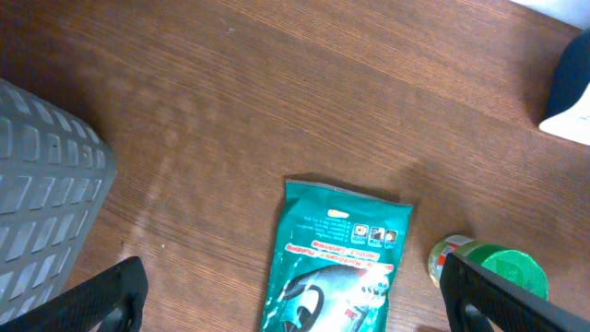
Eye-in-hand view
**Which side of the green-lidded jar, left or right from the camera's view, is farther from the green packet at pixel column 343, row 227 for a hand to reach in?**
right

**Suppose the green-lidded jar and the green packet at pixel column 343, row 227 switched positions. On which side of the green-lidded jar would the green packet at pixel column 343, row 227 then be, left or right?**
right

